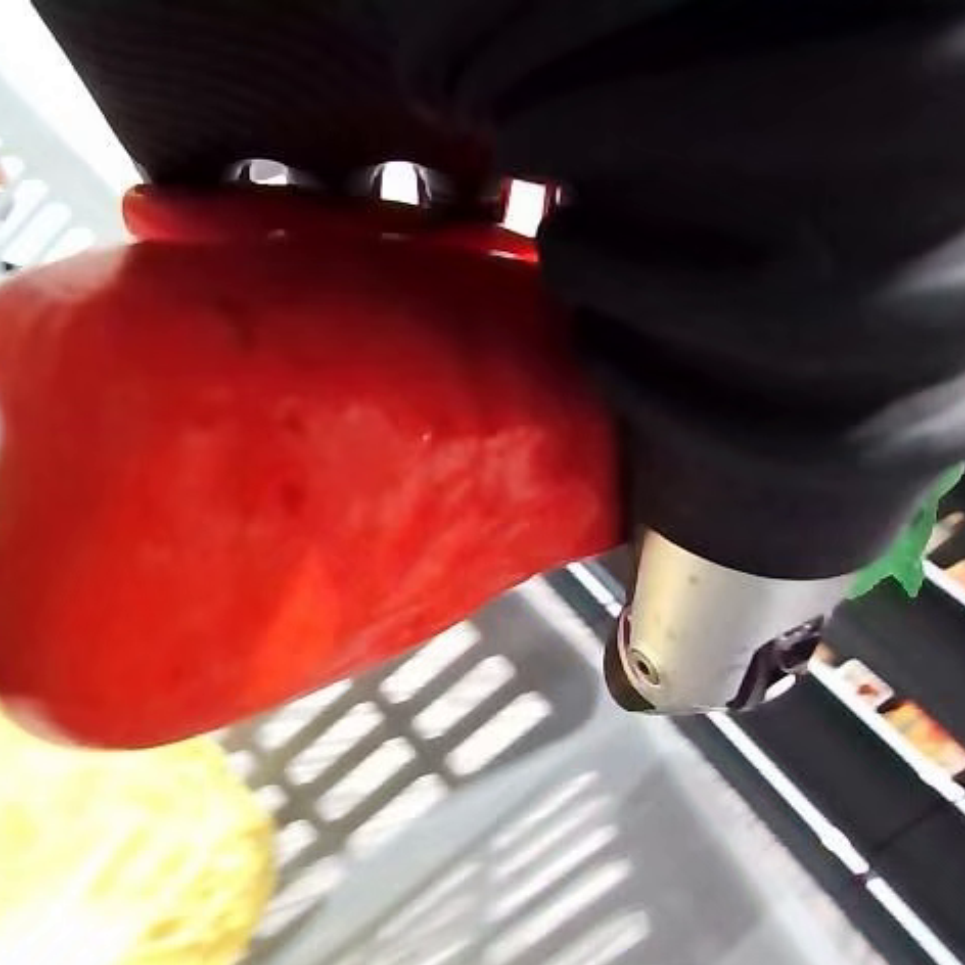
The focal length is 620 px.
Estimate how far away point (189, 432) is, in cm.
5.4
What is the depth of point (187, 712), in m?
0.060
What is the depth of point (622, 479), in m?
0.082
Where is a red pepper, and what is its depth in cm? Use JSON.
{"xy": [283, 450], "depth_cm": 5.8}
